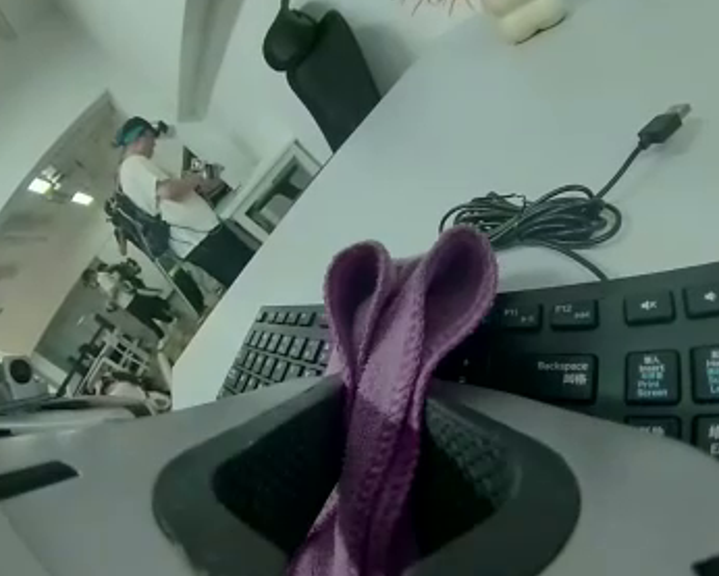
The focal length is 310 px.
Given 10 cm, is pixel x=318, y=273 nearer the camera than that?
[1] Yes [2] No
[2]
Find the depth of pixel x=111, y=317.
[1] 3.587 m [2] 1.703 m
[1]
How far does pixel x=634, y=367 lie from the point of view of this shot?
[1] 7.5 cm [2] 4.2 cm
[1]
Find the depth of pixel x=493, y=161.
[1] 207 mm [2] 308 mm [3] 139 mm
[1]
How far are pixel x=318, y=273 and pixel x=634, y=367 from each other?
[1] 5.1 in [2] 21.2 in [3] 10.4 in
[3]
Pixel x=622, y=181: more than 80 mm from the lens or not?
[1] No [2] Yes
[2]
